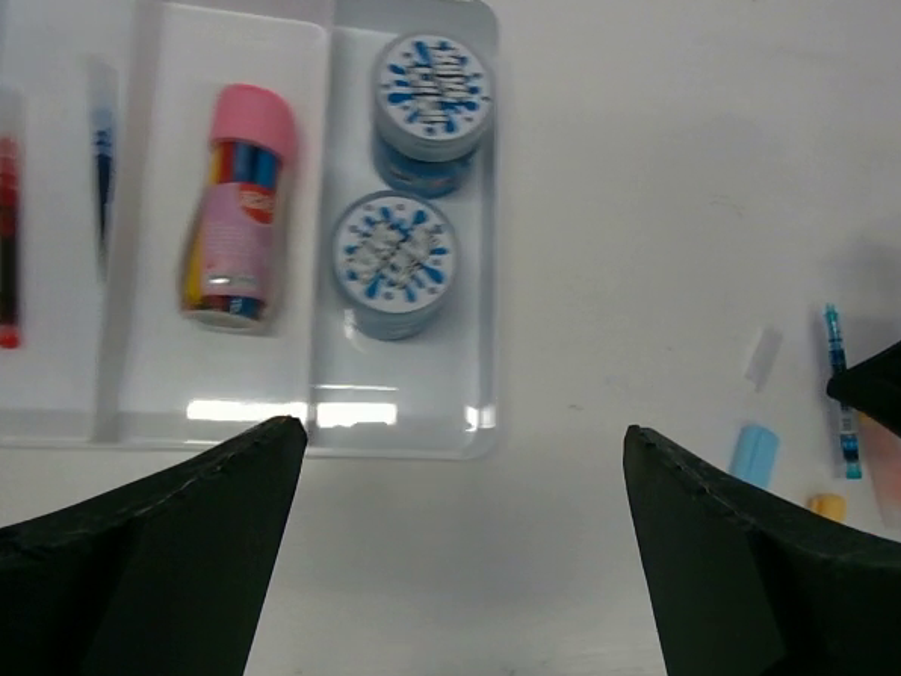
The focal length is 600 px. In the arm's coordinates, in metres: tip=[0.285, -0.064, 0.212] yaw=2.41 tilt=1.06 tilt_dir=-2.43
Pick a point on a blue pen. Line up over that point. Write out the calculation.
Blue pen: pixel (835, 339)
Spot straight below the gripper: (396, 450)
Offset right in the image ~ 0.298 m
Offset up in the image ~ 0.078 m
Image right, in the arm's axes = (cos(yaw), sin(yaw)) = (cos(2.41), sin(2.41)) = (-0.744, 0.668)
Image up, in the arm's axes = (-sin(yaw), cos(yaw)) = (-0.668, -0.744)
Move = offset right * image right + offset up * image up = 0.298 * (-0.744, 0.668) + 0.078 * (-0.668, -0.744) = (-0.274, 0.141) m
New position = tip + move = (0.285, -0.064) + (-0.274, 0.141) = (0.011, 0.077) m
Length of the move = sqrt((-0.274)**2 + 0.141**2) = 0.308 m
Lined up already (within 0.02 m)? 0.308 >= 0.02, so no
